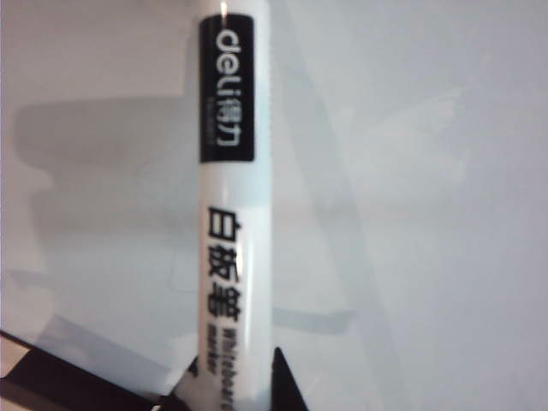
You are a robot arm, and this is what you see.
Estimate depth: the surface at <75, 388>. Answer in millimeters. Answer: 396 mm
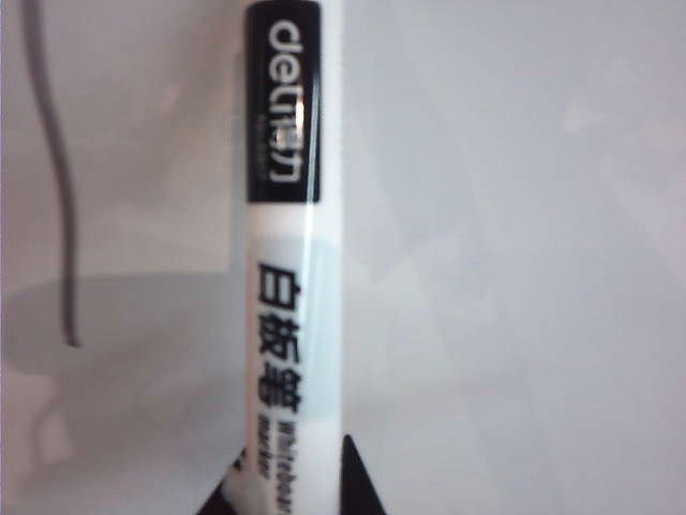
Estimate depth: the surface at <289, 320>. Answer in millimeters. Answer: 80 mm
